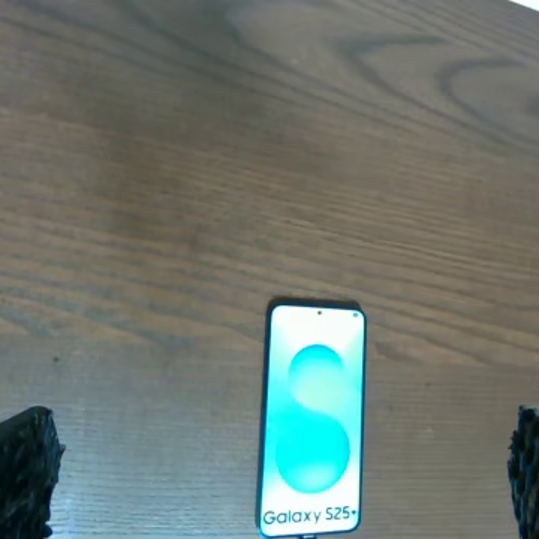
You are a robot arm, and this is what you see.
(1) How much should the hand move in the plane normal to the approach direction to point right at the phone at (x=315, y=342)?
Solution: right: 15 millimeters and down: 128 millimeters
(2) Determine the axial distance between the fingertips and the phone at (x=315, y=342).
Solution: around 220 millimeters
